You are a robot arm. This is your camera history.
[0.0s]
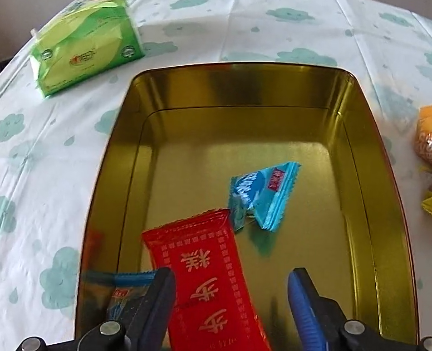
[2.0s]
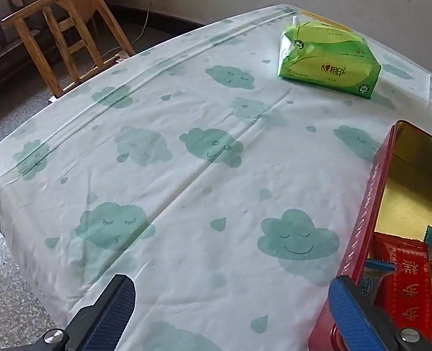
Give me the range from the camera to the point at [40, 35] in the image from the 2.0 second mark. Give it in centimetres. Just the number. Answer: 150.4
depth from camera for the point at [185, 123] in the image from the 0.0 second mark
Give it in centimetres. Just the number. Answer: 23.8
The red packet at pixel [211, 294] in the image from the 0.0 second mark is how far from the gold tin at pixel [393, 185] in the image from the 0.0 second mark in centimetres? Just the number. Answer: 12.4
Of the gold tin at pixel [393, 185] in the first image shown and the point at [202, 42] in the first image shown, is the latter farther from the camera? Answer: Yes
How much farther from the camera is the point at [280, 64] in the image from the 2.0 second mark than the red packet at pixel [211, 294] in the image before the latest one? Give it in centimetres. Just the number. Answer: 18.9
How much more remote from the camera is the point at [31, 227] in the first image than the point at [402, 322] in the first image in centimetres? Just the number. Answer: 9.2
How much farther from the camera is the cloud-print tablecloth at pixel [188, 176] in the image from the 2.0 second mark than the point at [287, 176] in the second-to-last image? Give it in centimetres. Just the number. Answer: 8.7
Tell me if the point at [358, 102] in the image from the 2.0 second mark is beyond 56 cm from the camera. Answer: No
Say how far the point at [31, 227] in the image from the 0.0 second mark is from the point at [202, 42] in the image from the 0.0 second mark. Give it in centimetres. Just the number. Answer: 26.9
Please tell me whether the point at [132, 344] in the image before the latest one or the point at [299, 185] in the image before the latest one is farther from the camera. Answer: point at [299, 185] in the image before the latest one
